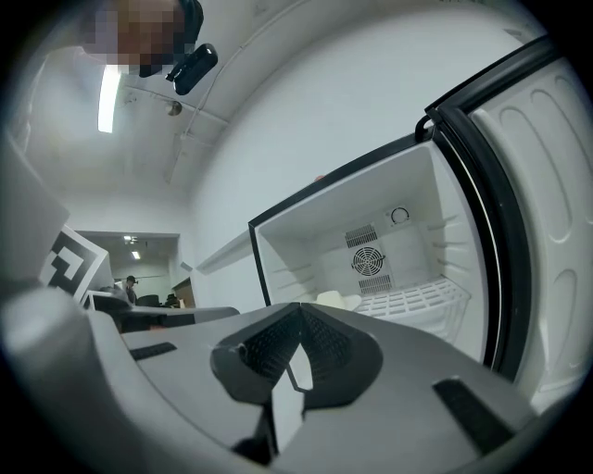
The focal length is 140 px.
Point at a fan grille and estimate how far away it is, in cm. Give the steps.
Location: (367, 262)
Opposite edges: (356, 251), (379, 270)
Size in pixels = sqrt((379 - 356)^2 + (270 - 251)^2) = 30 px
Physical size: about 8.3 cm
Distance from the camera = focal length * physical size / size in pixels = 140 * 8.3 / 30 = 38.7 cm
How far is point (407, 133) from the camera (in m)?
0.441
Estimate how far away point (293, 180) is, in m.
0.792
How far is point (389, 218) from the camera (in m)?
0.340
